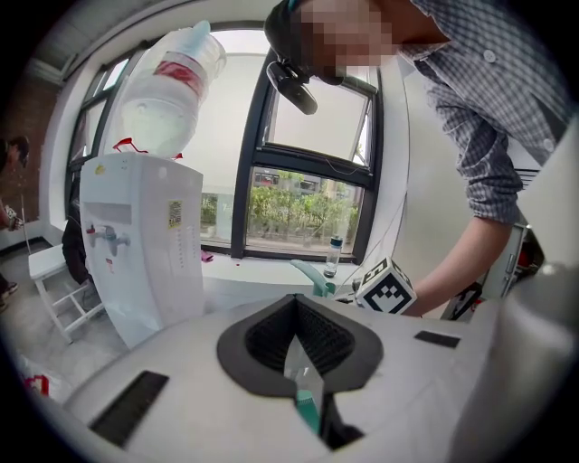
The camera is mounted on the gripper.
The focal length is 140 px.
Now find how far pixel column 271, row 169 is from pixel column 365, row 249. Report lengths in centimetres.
91 cm

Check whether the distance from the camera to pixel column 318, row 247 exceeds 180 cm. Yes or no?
no

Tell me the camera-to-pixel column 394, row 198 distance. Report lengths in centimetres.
73 cm

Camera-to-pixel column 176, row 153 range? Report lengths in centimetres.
31 cm

